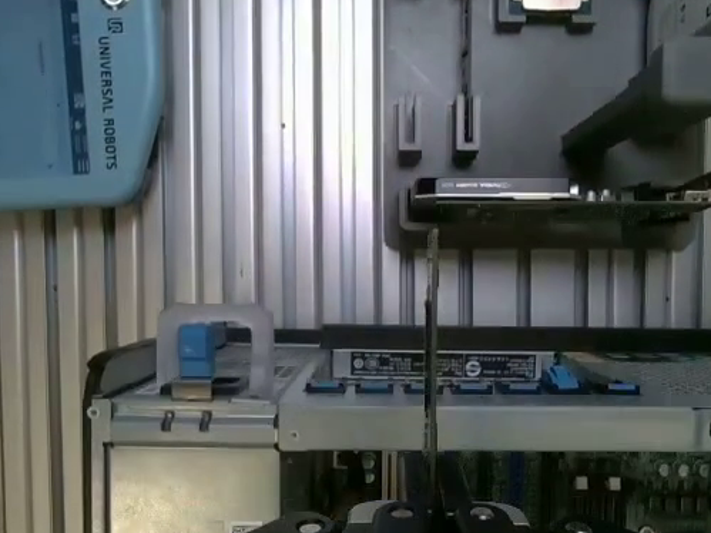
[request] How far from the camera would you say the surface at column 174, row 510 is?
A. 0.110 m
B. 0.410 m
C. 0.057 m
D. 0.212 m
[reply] D
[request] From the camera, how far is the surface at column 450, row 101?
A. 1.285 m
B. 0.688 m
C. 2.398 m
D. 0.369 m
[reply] D
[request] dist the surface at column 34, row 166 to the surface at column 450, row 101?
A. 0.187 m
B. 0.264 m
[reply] B
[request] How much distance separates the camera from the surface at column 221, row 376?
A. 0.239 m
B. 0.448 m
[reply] A
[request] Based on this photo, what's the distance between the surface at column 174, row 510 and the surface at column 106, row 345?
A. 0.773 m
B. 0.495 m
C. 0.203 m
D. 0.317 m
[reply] C
